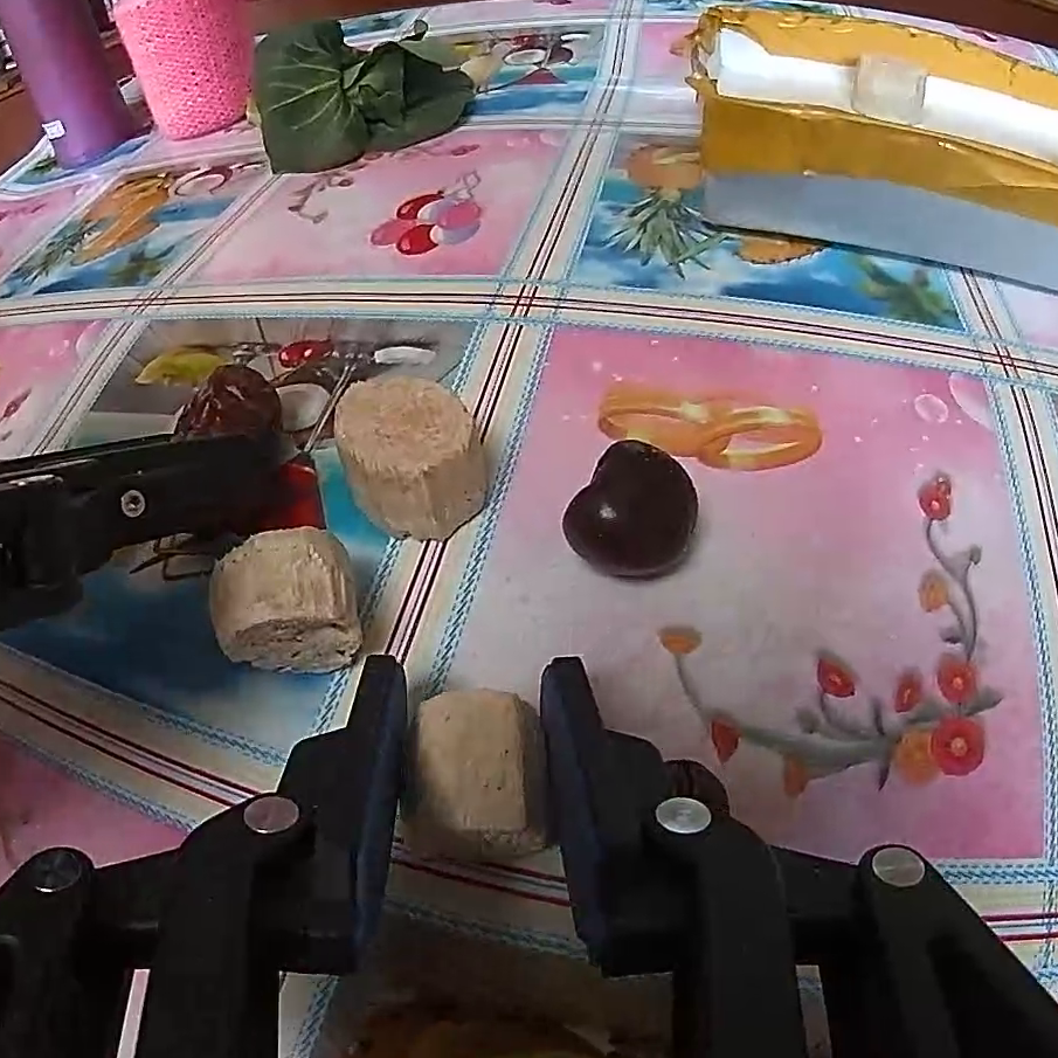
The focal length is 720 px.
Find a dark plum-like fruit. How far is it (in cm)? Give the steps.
Location: (631, 509)
Endpoints: (598, 574), (676, 461)
Apparent span = √((676 − 598)² + (574 − 461)²) = 137 px
True span ≈ 2.7 cm
Distance = focal length × true span / apparent span = 720 × 2.7 / 137 = 14.2 cm
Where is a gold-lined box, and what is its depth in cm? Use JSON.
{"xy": [1003, 199], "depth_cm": 16.0}
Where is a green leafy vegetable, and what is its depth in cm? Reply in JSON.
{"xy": [348, 94], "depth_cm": 30.3}
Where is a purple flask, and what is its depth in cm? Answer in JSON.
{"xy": [45, 35], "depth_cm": 34.7}
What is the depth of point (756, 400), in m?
0.168
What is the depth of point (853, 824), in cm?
10.2
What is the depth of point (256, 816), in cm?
7.6
